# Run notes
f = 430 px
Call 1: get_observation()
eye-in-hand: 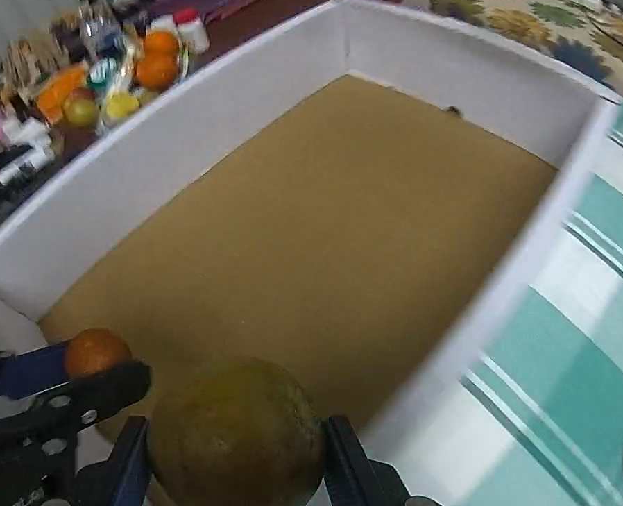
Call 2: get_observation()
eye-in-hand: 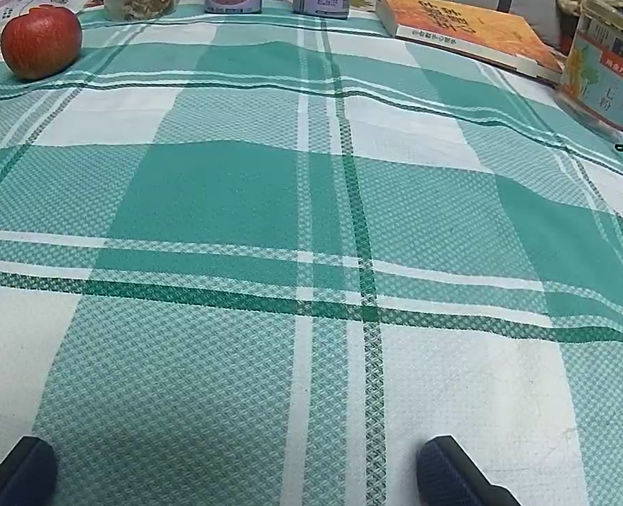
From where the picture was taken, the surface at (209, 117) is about 227 millimeters away.
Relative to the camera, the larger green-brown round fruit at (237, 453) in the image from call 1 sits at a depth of 86 millimeters.
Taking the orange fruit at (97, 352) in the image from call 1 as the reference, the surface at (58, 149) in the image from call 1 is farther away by 391 millimeters.
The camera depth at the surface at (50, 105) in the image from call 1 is 688 millimeters.
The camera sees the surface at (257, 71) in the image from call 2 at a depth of 286 millimeters.
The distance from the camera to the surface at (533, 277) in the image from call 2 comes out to 170 millimeters.
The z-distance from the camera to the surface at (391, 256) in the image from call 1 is 323 millimeters.
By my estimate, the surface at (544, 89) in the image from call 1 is 302 millimeters from the camera.
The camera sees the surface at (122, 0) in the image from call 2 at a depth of 390 millimeters.
